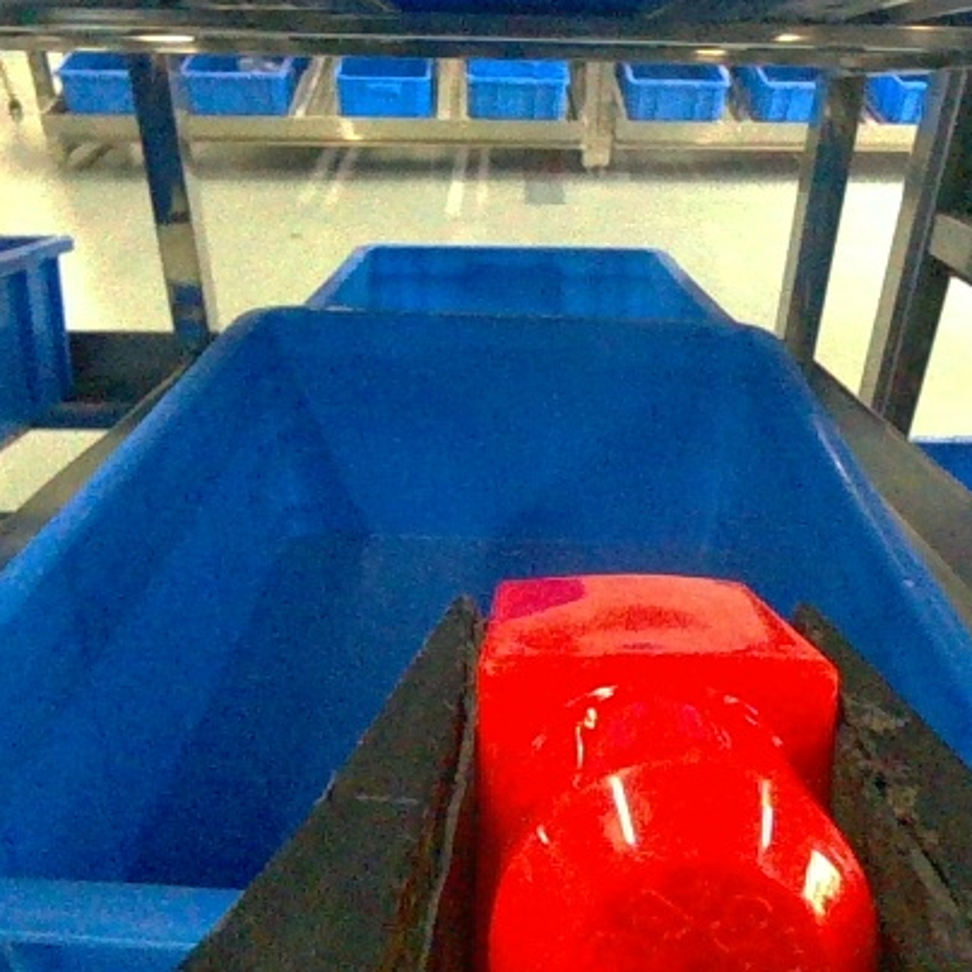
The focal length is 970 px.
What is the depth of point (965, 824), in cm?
6.7
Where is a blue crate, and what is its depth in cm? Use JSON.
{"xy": [422, 280], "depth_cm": 105.1}
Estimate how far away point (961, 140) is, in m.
0.92
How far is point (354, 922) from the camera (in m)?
0.06
